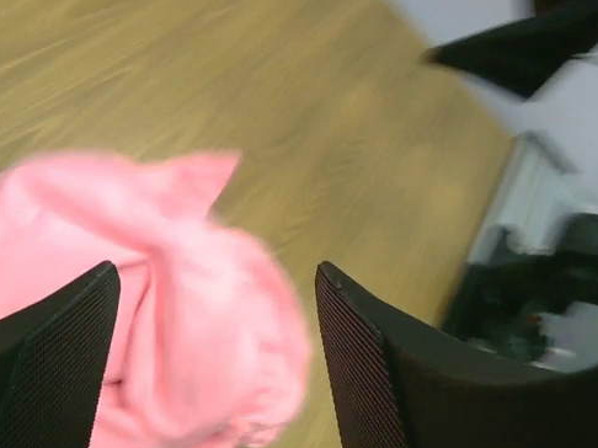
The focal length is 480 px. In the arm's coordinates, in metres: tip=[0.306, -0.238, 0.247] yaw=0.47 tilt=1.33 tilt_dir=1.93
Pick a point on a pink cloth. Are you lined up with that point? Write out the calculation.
Pink cloth: pixel (208, 368)
Going straight down, the gripper lands at: (88, 363)
Gap right in the image ~ 0.058 m
Gap up in the image ~ -0.009 m
Image right, in the arm's axes = (cos(yaw), sin(yaw)) = (cos(0.47), sin(0.47)) = (0.892, 0.453)
Image up, in the arm's axes = (-sin(yaw), cos(yaw)) = (-0.453, 0.892)
Move = gap right * image right + gap up * image up = 0.058 * (0.892, 0.453) + (-0.009) * (-0.453, 0.892) = (0.056, 0.018) m
Goal = tip + move = (0.306, -0.238) + (0.056, 0.018) = (0.362, -0.220) m
Length of the move = sqrt(0.056**2 + 0.018**2) = 0.059 m
Lined up (within 0.02 m)? 0.059 >= 0.02, so no
